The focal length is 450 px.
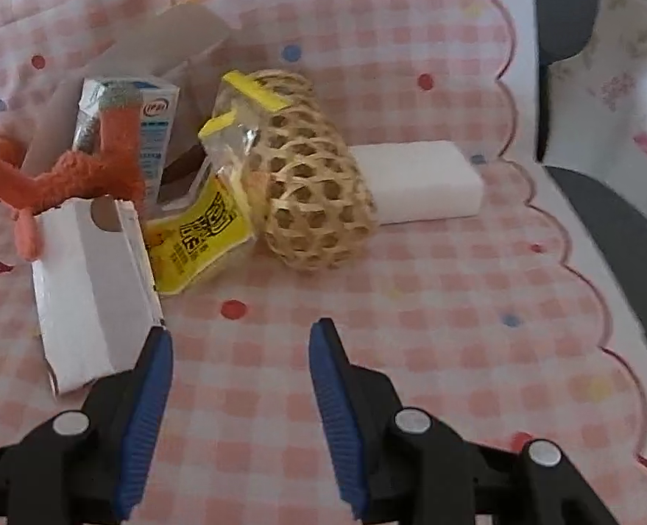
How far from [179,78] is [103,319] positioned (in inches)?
8.77

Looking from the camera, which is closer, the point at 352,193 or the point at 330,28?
the point at 352,193

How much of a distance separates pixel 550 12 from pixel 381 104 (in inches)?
7.10

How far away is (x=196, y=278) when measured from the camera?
0.252m

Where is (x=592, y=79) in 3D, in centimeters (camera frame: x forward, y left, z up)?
(55.7, -41.8, 25.7)

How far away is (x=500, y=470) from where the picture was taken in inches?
3.10

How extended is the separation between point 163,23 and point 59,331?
24.9 cm

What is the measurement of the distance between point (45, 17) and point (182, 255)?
241 mm

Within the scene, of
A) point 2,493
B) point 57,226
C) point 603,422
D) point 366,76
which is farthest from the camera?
point 366,76

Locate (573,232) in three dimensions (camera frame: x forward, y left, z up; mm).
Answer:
(304, -189, 18)

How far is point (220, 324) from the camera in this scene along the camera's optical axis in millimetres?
245

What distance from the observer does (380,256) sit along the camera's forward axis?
0.296 m

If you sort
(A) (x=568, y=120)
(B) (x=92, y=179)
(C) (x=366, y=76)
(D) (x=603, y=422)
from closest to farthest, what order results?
(D) (x=603, y=422) < (B) (x=92, y=179) < (C) (x=366, y=76) < (A) (x=568, y=120)

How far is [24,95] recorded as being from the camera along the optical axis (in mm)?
331

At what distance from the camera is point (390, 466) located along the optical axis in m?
0.075

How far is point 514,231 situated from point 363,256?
0.117 metres

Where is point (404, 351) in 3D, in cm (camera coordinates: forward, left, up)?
(23.9, -4.4, -4.8)

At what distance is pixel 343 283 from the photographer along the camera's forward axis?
0.276 meters

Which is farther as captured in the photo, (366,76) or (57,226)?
(366,76)

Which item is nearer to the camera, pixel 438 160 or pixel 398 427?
pixel 398 427

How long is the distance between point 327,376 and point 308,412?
0.115m

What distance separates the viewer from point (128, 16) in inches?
11.65

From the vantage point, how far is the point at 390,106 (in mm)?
374
